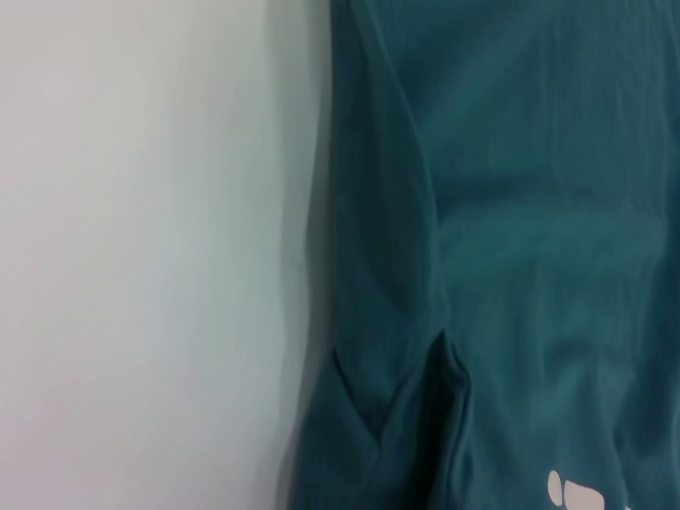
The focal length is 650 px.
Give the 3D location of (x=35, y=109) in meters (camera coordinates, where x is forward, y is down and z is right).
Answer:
(0.162, -0.037, -0.074)

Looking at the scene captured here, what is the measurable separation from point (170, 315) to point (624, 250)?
287mm

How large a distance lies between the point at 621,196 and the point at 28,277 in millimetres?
336

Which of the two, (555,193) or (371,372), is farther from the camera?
(555,193)

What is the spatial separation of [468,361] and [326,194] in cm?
8.6

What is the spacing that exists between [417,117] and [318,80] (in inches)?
1.88

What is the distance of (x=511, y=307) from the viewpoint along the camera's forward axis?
0.925ft

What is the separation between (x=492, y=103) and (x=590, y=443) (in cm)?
16.5

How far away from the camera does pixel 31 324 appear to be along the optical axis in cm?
15.3

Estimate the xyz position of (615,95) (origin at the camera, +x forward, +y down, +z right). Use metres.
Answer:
(0.413, -0.104, 0.178)

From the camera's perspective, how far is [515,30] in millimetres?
338

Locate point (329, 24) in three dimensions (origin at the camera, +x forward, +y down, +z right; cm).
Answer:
(24.3, -8.8, -0.2)

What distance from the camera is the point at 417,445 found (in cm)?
21.4

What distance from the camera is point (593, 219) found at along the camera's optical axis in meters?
0.35

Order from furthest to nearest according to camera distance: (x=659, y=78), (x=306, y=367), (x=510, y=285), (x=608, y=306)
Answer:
(x=659, y=78), (x=608, y=306), (x=510, y=285), (x=306, y=367)

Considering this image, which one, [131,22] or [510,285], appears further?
[510,285]

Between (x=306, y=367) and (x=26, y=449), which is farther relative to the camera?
(x=306, y=367)

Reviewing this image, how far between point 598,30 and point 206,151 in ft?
1.06

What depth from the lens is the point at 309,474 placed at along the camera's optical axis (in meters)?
0.19

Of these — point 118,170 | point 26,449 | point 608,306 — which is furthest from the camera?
point 608,306

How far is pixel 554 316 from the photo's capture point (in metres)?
0.31

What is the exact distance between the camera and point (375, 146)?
236mm

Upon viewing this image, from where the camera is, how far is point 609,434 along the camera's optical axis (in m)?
0.31
